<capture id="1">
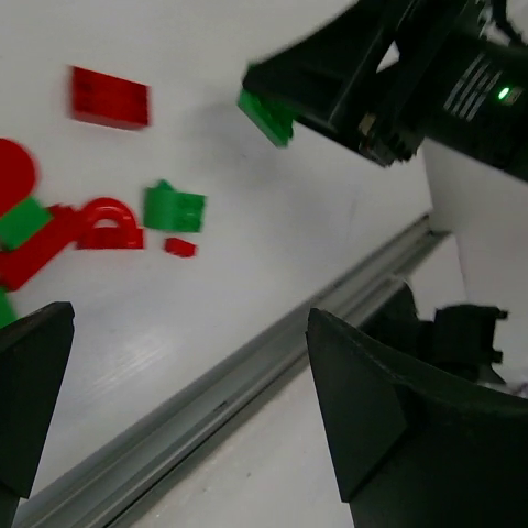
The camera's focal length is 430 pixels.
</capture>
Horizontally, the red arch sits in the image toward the left.
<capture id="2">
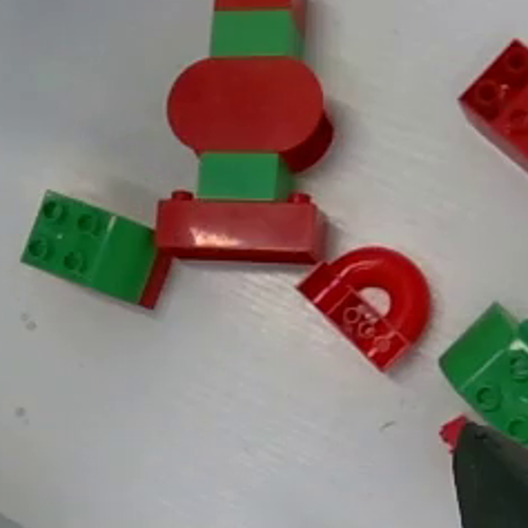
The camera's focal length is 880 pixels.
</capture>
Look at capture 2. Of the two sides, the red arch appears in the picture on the right.
